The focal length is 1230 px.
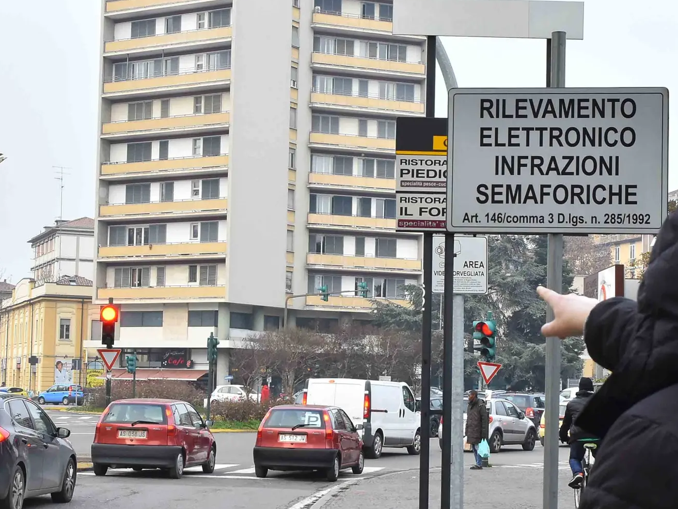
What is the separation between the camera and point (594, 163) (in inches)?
226

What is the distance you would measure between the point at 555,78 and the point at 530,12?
1.82 feet

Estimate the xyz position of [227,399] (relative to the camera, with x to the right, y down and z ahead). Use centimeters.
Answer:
(-500, 649, 5494)

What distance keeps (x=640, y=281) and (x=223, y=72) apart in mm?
78846

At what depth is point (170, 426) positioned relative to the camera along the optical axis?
76.2 ft

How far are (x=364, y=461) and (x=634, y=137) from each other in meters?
27.9

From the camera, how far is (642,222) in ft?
18.4

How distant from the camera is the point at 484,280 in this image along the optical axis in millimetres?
14772

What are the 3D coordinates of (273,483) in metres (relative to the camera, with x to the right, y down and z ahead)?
(-1.24, 4.33, 23.05)

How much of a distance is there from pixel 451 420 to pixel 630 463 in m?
8.26

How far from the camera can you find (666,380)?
2.07 m

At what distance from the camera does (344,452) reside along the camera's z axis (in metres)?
25.1

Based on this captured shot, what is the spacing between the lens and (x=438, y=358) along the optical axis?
66.4 metres

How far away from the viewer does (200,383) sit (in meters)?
78.2

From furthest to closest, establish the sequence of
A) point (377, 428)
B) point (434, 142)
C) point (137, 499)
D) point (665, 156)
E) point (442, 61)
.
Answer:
point (377, 428) → point (137, 499) → point (442, 61) → point (434, 142) → point (665, 156)

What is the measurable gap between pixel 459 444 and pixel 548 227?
775cm

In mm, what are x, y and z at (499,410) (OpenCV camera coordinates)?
(5319, 5148, 40495)

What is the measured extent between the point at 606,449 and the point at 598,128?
12.9 feet

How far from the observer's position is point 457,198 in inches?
245

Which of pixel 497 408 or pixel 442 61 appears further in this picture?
pixel 497 408

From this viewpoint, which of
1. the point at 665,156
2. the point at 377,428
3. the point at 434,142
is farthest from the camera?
the point at 377,428

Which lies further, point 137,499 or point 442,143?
point 137,499

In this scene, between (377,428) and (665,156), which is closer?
(665,156)
